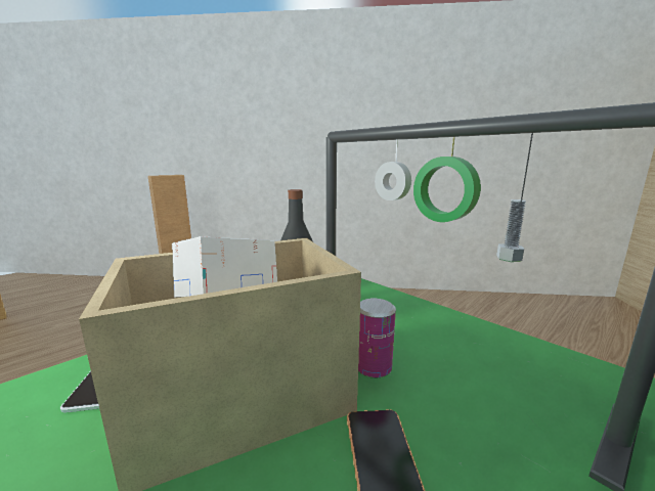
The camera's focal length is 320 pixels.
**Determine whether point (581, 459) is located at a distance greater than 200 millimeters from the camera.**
yes

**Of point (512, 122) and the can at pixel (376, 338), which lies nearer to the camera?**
point (512, 122)

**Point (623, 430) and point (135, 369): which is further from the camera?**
point (623, 430)

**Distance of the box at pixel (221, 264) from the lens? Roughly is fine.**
411 millimeters

